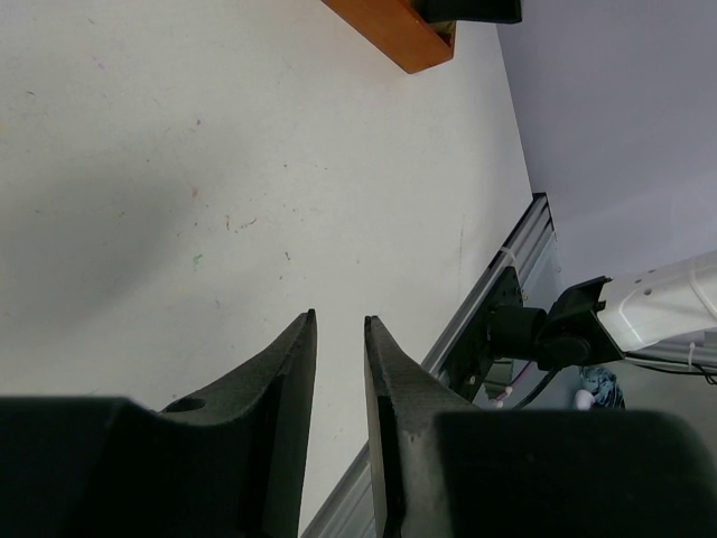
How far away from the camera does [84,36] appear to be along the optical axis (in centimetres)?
21.2

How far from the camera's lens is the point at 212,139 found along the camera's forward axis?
265 mm

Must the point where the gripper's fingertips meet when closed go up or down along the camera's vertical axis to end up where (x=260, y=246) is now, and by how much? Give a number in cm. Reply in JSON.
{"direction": "up", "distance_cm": 3.5}

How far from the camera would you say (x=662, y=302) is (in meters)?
0.38

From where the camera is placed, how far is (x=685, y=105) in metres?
0.54

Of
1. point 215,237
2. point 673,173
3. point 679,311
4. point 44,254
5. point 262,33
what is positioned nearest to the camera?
point 44,254

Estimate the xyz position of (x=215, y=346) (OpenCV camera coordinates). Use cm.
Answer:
(-8.6, 4.6, 26.8)

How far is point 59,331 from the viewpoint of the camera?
8.09 inches

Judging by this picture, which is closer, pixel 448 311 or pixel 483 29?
pixel 448 311

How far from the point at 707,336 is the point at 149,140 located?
82.0cm

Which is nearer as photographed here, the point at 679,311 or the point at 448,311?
the point at 679,311

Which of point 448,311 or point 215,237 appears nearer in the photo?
point 215,237

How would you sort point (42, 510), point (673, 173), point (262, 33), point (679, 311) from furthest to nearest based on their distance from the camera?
point (673, 173)
point (679, 311)
point (262, 33)
point (42, 510)

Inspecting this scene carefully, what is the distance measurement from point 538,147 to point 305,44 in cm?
46.8

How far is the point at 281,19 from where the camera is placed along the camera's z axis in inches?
11.94

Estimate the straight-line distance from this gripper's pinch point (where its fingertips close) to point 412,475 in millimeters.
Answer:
99

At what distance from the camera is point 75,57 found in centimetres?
20.9

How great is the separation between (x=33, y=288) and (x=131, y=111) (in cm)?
10.2

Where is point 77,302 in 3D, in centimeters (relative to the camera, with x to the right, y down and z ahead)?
(-13.6, 1.5, 21.1)

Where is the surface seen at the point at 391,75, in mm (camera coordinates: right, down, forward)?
(32, -179, 399)

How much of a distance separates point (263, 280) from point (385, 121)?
0.19 meters

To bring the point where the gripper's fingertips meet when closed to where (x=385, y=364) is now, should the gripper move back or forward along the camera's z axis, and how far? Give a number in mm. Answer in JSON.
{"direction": "back", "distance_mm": 51}

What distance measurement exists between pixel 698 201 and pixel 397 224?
46.5 cm

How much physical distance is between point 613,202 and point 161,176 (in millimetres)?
642

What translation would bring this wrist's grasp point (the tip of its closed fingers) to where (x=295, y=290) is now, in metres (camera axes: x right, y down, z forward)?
(-0.038, -0.004, 0.166)

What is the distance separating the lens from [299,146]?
318mm

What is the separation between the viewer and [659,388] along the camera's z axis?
0.80m
